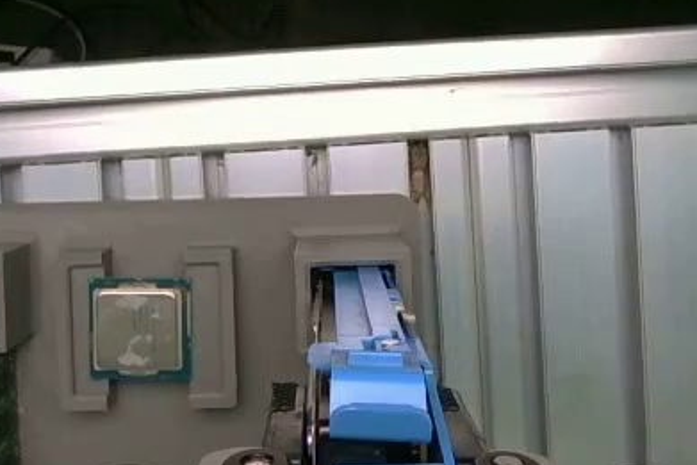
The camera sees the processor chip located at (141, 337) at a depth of 0.255 m.
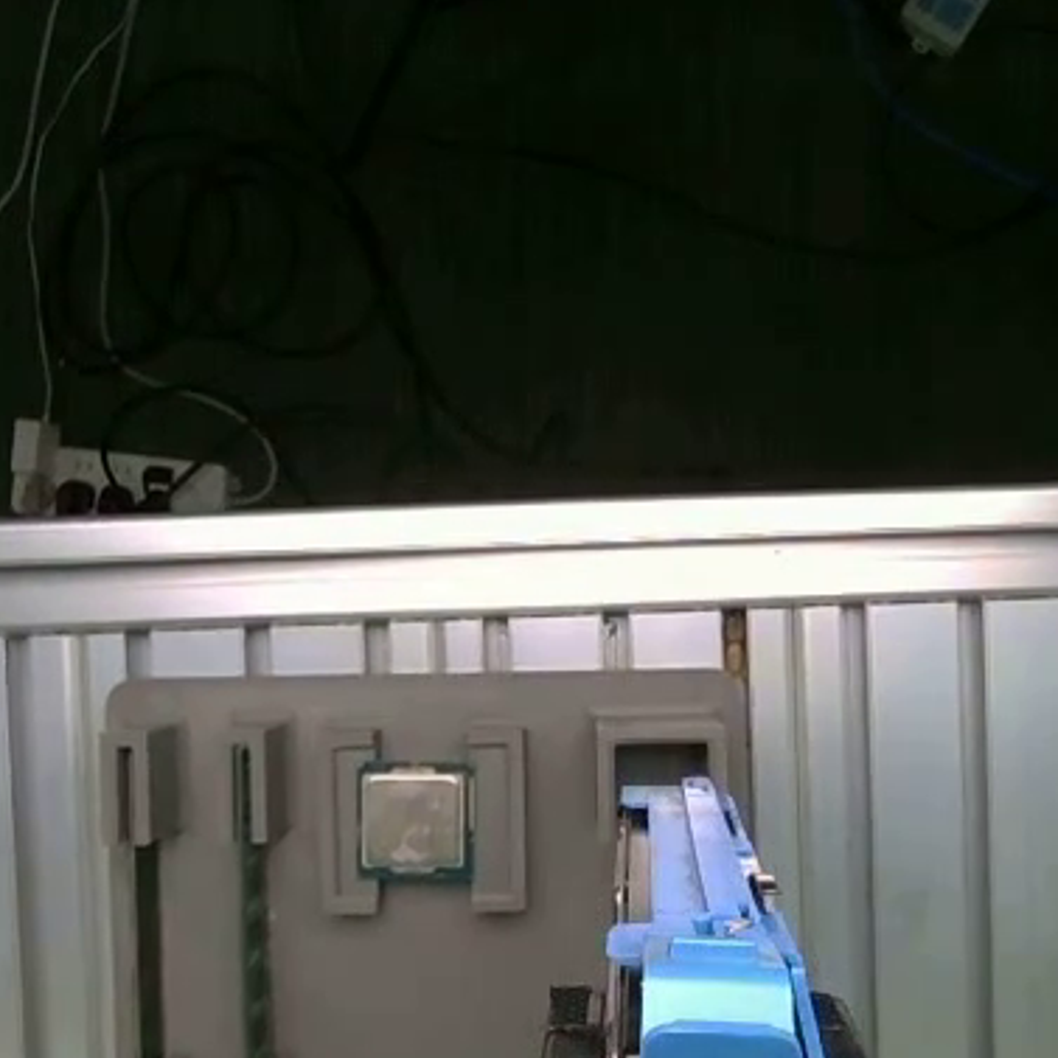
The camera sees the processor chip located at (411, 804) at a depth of 0.350 m.
